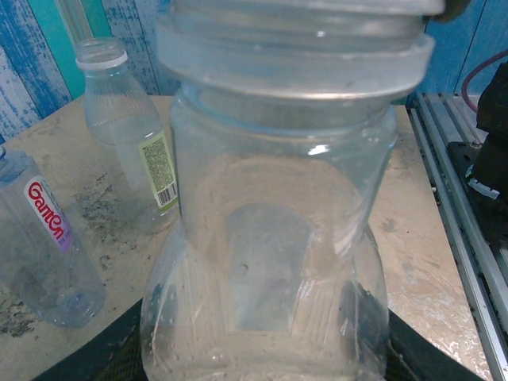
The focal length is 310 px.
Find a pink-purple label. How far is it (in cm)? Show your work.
Pixel: (37, 192)
Opposite edges: (40, 220), (60, 208)
Span in the image = sqrt((60 - 40)^2 + (220 - 208)^2) = 23 px
Actual span: about 1.6 cm
Depth = focal length * actual span / span in the image = 310 * 1.6 / 23 = 21.6 cm
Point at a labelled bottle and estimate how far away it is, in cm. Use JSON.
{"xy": [124, 125], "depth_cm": 27.5}
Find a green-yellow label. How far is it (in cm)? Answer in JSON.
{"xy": [154, 151], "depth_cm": 30.1}
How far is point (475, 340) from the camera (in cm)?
24.5
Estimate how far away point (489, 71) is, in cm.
56.7
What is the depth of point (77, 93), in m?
0.725
